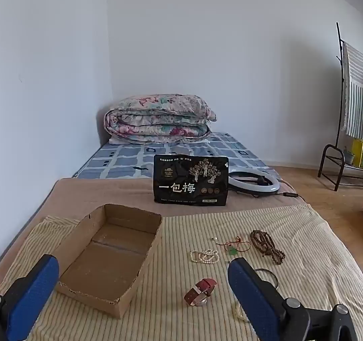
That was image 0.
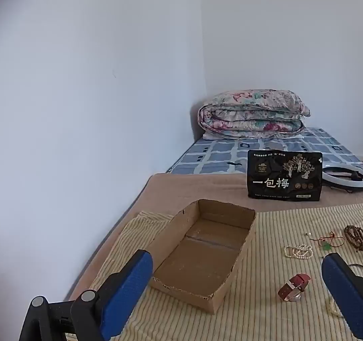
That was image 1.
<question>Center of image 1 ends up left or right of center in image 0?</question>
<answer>Left</answer>
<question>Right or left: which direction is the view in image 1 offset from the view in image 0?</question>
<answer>Left</answer>
